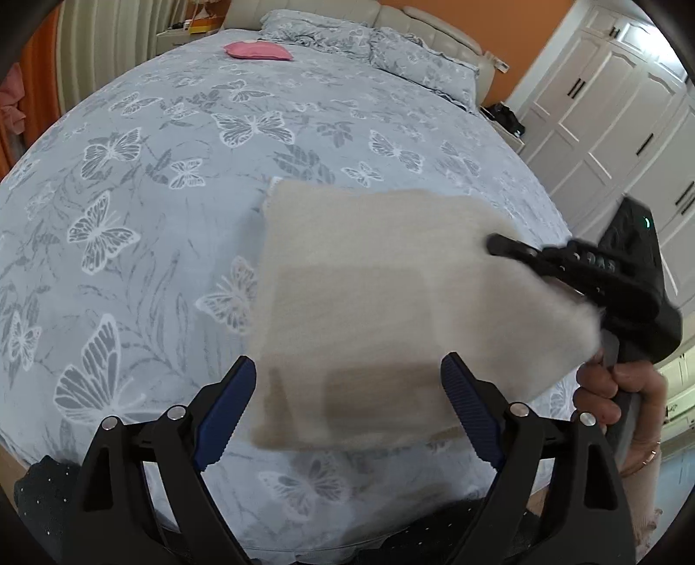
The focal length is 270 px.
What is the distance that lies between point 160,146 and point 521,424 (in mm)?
481

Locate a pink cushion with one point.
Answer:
(256, 50)

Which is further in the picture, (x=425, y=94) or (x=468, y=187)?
(x=425, y=94)

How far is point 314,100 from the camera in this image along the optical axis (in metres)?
0.526

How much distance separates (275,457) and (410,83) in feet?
4.866

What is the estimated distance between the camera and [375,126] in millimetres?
540

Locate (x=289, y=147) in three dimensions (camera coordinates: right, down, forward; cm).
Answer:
(-9.3, -21.8, 38.5)

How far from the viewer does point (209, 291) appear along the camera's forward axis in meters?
0.227

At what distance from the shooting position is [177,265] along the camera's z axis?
0.226m

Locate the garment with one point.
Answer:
(369,304)

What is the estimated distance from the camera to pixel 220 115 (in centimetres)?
38.2

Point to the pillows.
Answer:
(382, 44)

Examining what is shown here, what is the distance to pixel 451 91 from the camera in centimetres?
110.7

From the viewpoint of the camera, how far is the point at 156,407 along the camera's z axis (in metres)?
0.157

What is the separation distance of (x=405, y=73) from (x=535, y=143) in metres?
1.377

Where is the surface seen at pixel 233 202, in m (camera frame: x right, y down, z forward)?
(-0.135, -0.095, 0.289)

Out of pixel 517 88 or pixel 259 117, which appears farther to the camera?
pixel 517 88

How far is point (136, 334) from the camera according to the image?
0.179 meters

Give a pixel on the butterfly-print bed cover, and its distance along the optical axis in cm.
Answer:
[130,217], 22.8 cm

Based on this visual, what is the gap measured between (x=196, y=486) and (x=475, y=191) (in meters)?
0.657

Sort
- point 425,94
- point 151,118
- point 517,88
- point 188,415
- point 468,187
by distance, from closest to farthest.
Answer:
1. point 188,415
2. point 151,118
3. point 468,187
4. point 425,94
5. point 517,88
